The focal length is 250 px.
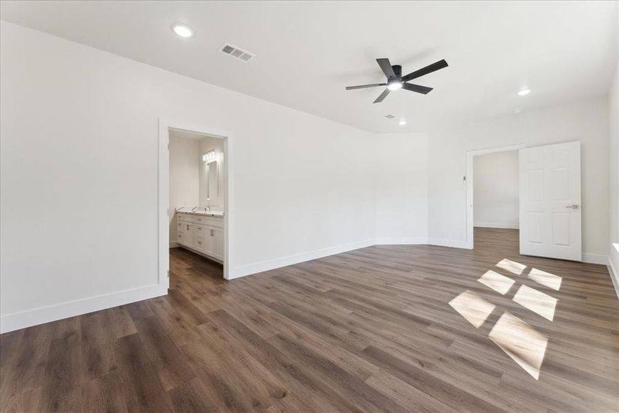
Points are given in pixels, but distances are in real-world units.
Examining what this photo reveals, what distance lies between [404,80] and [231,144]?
8.32ft

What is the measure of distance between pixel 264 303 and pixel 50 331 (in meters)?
1.92

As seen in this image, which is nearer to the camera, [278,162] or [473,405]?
[473,405]

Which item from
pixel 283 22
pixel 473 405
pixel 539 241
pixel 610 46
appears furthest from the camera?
pixel 539 241

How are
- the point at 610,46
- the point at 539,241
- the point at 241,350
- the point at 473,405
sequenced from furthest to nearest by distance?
the point at 539,241, the point at 610,46, the point at 241,350, the point at 473,405

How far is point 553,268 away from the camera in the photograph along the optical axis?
4059mm

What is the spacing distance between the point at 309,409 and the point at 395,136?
632 centimetres

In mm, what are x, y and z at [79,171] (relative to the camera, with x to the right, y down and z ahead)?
(-2405, -364, 2613)

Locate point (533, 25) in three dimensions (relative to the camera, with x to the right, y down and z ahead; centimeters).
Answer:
(217, -176, 242)

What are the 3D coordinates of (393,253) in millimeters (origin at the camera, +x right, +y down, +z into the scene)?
(1803, 1008, 5332)

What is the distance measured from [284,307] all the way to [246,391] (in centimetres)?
120

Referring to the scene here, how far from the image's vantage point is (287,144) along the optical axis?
4.48 metres

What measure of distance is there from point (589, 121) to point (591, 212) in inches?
62.6

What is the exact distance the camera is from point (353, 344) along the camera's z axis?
2.00 metres

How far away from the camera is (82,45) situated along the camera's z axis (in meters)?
2.64

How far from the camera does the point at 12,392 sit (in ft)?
5.01

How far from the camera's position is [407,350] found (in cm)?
192

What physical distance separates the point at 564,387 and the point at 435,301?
1.29m

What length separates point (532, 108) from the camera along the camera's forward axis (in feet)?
15.4

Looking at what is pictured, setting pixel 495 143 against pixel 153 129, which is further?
pixel 495 143

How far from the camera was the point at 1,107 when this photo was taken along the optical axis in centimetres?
226

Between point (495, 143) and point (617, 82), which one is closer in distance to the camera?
point (617, 82)

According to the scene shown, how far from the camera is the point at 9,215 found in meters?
2.28
